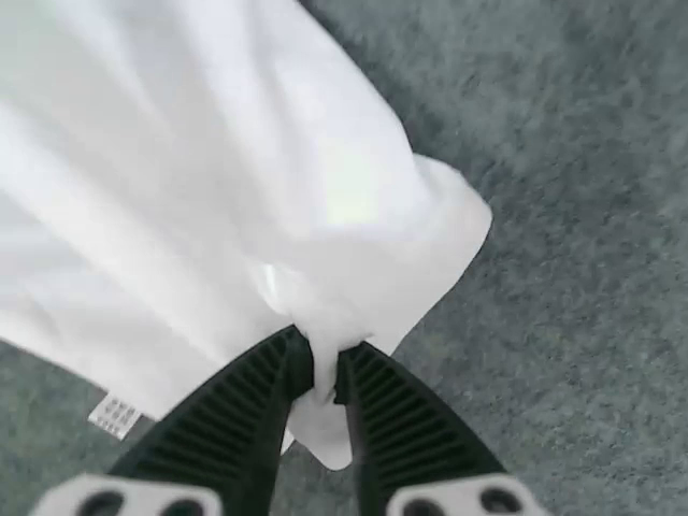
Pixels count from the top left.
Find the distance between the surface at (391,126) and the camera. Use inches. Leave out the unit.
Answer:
6.1
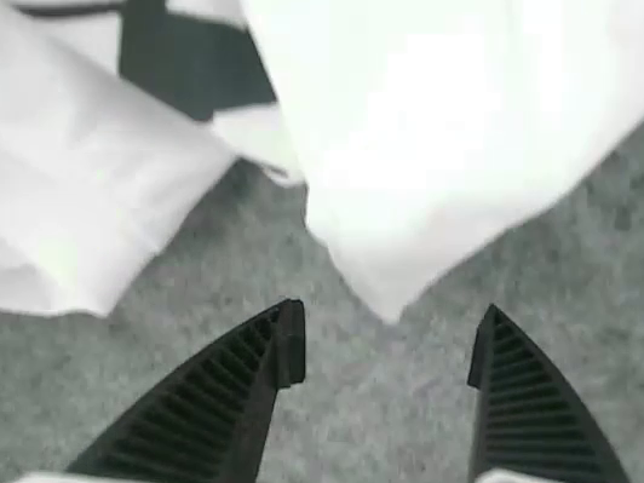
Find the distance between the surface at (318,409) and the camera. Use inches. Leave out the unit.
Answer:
7.2
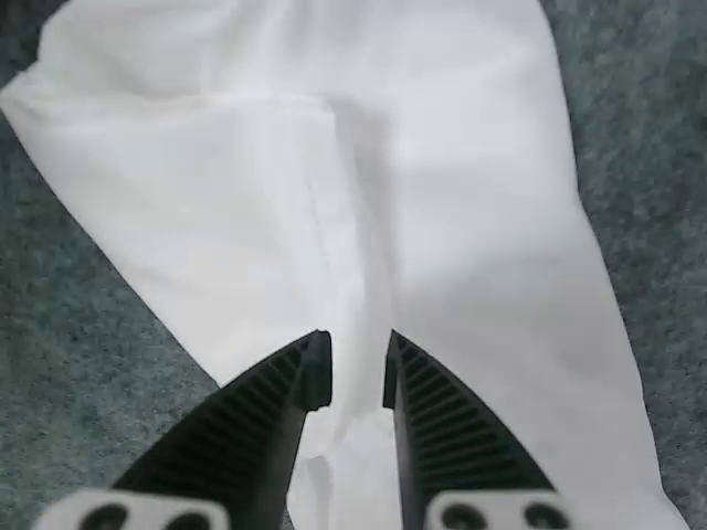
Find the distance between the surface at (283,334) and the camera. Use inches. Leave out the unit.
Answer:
6.4
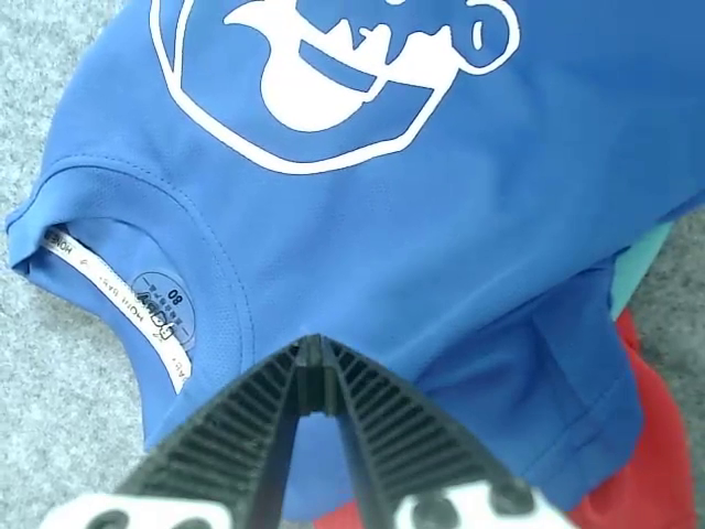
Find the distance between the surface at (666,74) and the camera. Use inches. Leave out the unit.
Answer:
6.6
